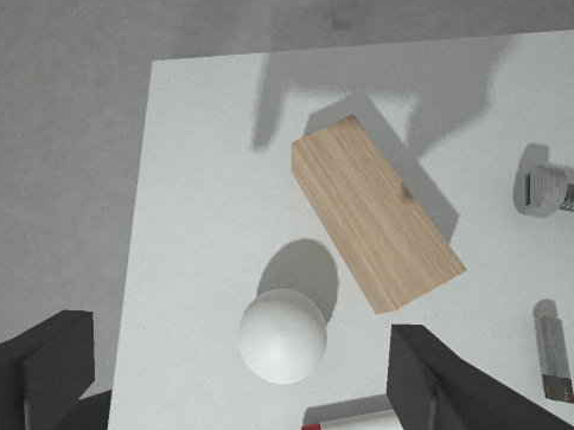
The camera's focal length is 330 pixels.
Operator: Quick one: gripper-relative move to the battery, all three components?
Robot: 19.0 cm right, 6.3 cm down, 10.4 cm forward
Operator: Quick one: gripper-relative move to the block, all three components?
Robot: 7.4 cm right, 2.7 cm up, 11.6 cm forward
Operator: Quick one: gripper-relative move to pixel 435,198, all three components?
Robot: 14.1 cm right, 3.4 cm up, 17.1 cm forward
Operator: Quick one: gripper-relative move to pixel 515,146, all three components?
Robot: 21.4 cm right, 7.7 cm up, 19.0 cm forward
